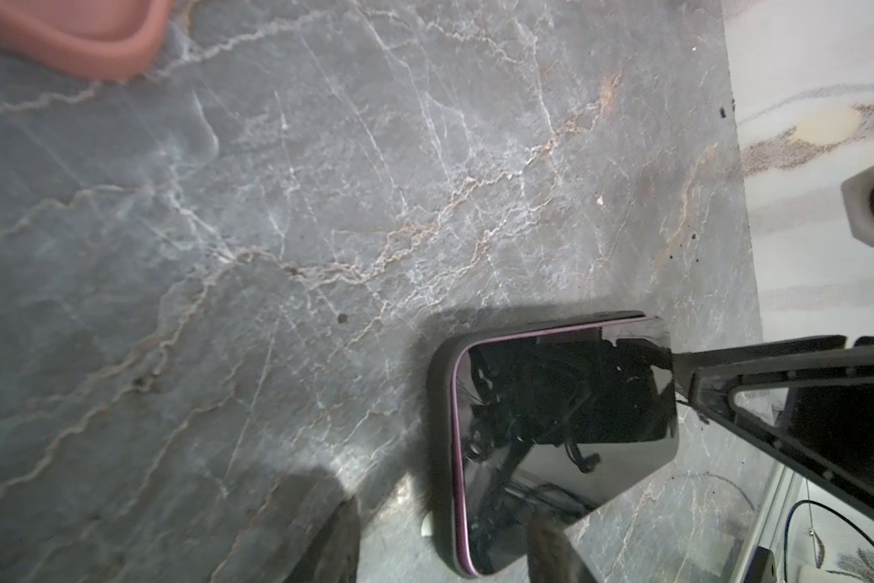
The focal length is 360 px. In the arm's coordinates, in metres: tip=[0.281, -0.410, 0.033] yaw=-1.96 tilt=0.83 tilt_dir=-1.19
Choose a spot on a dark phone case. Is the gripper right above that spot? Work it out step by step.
Dark phone case: at (438, 387)
Where the gripper would land: (398, 494)
Gap right in the image: about 0.009 m
Gap up in the image: about 0.031 m
Image right, in the arm's axes = (cos(yaw), sin(yaw)) = (cos(-1.96), sin(-1.96)) = (-0.379, -0.925)
Image up, in the arm's axes = (-sin(yaw), cos(yaw)) = (0.925, -0.379)
Move = gap right * image right + gap up * image up = 0.009 * (-0.379, -0.925) + 0.031 * (0.925, -0.379) = (0.025, -0.020) m
New position = tip + move = (0.281, -0.410) + (0.025, -0.020) = (0.306, -0.430) m
Distance to move = sqrt(0.025^2 + (-0.020)^2) = 0.032 m
Lined up (within 0.02 m)? 0.032 >= 0.02, so no
